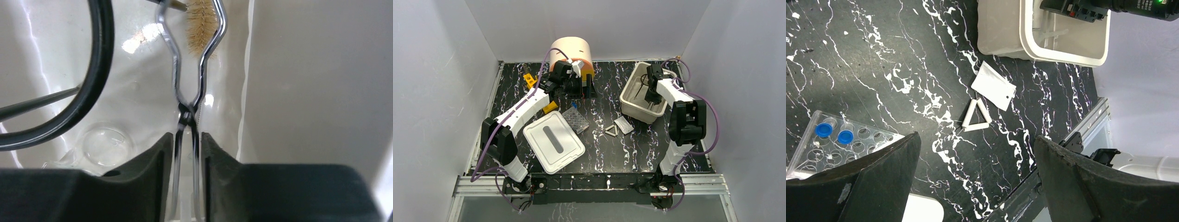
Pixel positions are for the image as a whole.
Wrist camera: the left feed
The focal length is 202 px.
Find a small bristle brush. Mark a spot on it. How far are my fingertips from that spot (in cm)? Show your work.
Where the fingertips would meet: at (186, 137), depth ≈ 14.9 cm
Small bristle brush: at (202, 23), depth ≈ 16.2 cm
Forward = object depth - fingertip depth = 16.2 - 14.9 = 1.3 cm
Right of the fingertips ≈ 1.2 cm
Down from the fingertips ≈ -9.0 cm
Straight-line distance = √(forward² + right² + down²) = √(1.3² + 1.2² + (-9.0)²) = 9.2 cm
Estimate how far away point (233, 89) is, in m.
0.169
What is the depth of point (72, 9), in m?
0.157
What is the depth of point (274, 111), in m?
0.116
